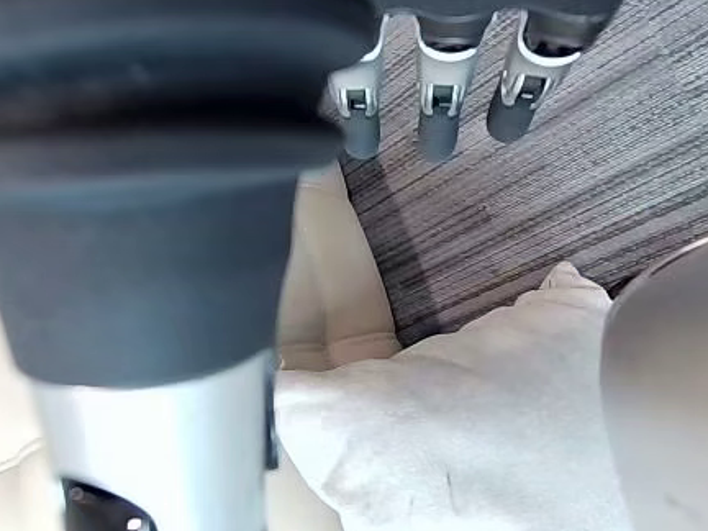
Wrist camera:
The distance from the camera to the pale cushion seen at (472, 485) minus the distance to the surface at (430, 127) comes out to 11.7 centimetres.
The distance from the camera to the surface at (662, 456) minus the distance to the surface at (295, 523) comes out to -18.3 centimetres.
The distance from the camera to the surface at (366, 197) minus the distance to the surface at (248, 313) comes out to 61.6 centimetres.
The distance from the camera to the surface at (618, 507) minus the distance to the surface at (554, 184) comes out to -21.2 centimetres.
